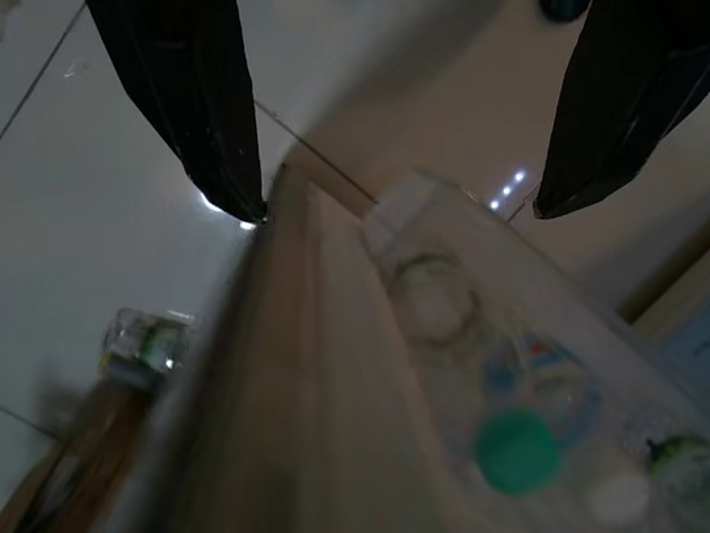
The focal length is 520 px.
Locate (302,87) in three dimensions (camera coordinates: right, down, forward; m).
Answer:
(-0.066, -0.226, 0.659)

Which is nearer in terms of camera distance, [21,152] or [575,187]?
[575,187]

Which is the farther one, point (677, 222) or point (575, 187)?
point (677, 222)

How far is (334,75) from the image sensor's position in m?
0.657

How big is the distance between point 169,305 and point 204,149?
69.6 cm

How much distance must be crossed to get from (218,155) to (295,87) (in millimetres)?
613

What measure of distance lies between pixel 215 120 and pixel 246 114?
0.016 m

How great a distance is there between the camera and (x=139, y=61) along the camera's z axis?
68 millimetres

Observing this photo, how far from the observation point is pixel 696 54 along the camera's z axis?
0.069 m

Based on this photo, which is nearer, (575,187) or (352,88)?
(575,187)

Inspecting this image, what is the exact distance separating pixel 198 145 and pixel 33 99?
0.693 meters

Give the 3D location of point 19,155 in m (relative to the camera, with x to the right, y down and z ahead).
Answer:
(-0.427, -0.141, 0.660)

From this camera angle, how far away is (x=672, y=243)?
79.8 centimetres

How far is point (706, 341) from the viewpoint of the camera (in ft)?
2.335

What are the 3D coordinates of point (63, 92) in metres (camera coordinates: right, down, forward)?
(-0.357, -0.213, 0.636)

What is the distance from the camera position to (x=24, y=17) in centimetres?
59.8

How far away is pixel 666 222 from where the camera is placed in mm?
792

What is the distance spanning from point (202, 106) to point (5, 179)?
738 millimetres

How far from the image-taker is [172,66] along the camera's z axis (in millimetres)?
70

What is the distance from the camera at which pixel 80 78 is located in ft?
2.075
